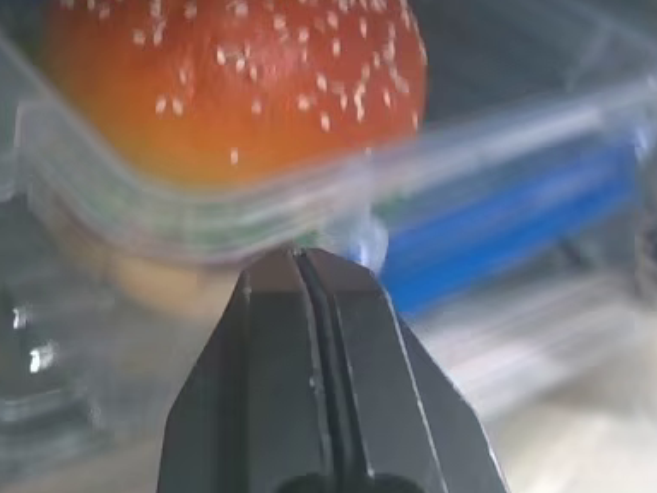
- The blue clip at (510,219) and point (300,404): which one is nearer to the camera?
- Going with point (300,404).
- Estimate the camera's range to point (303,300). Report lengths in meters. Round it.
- It's 0.08 m away.
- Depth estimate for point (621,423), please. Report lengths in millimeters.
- 226 mm.
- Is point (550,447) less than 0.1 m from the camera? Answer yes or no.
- No
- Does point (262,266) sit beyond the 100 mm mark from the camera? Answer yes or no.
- No
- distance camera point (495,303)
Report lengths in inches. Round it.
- About 8 in from the camera.
